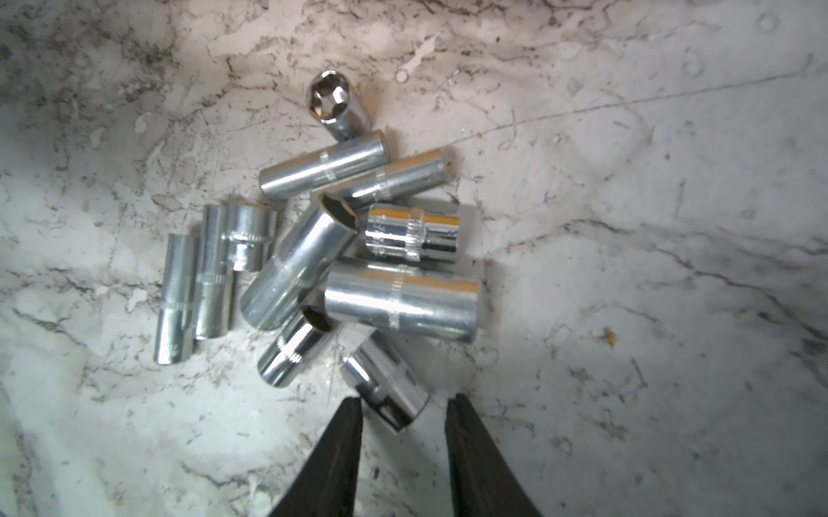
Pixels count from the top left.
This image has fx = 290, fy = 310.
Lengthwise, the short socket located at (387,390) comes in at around 29 millimetres.
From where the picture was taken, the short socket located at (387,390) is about 94 millimetres away.
